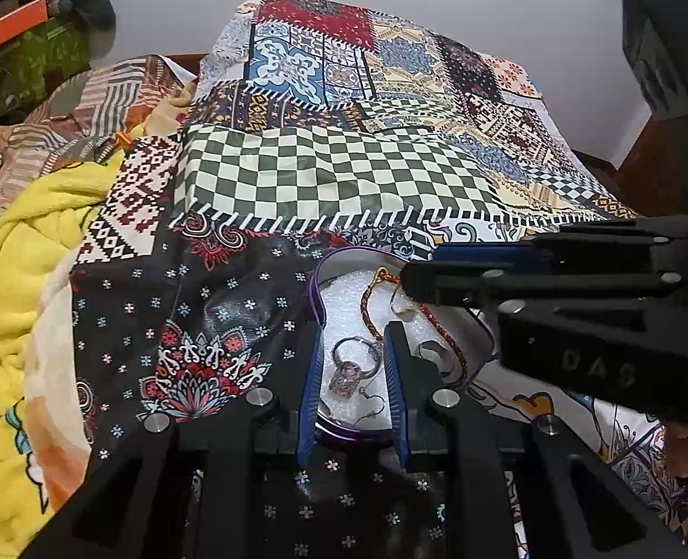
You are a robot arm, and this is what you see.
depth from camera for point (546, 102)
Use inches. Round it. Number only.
56
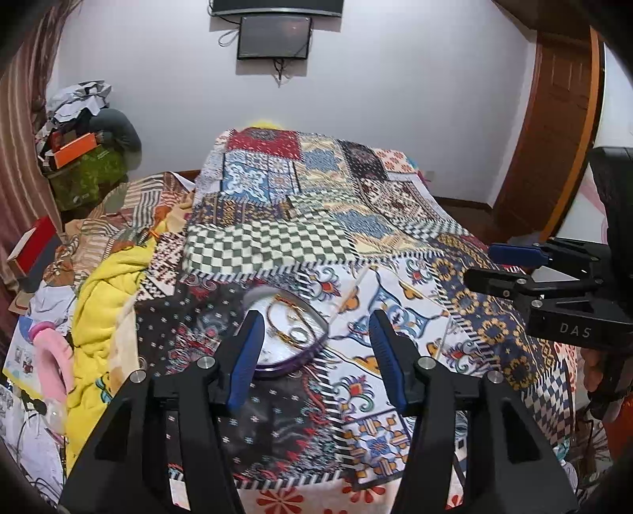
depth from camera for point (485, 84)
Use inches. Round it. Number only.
47
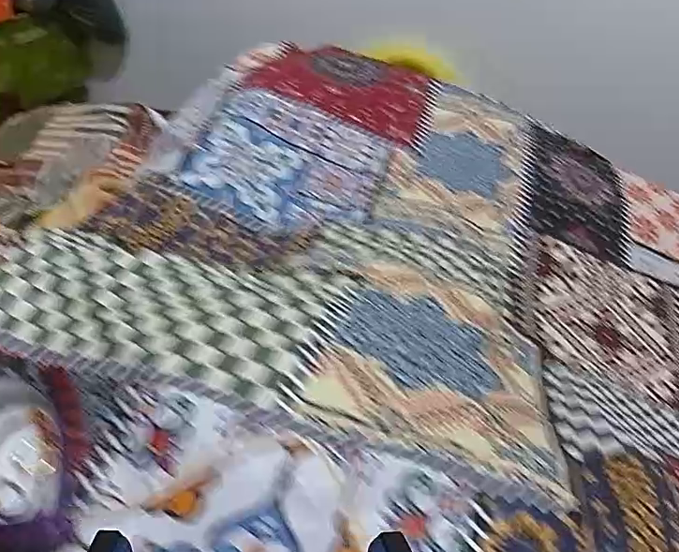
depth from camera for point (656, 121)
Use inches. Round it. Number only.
51
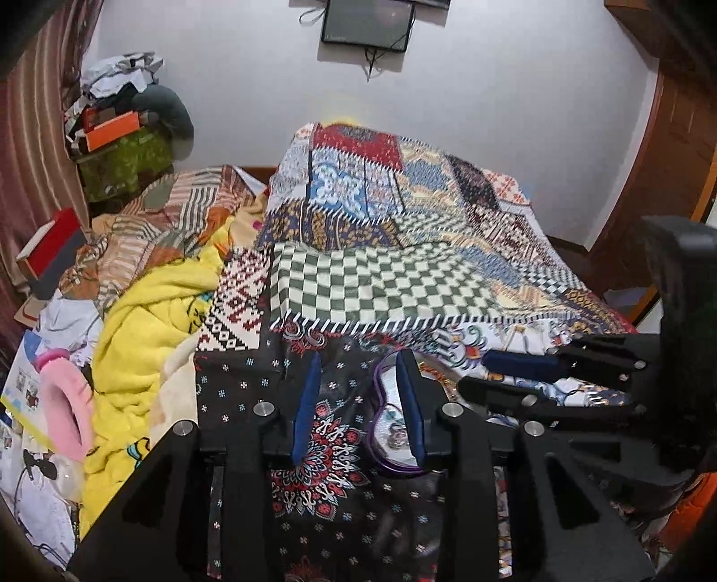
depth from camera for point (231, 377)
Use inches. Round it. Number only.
8
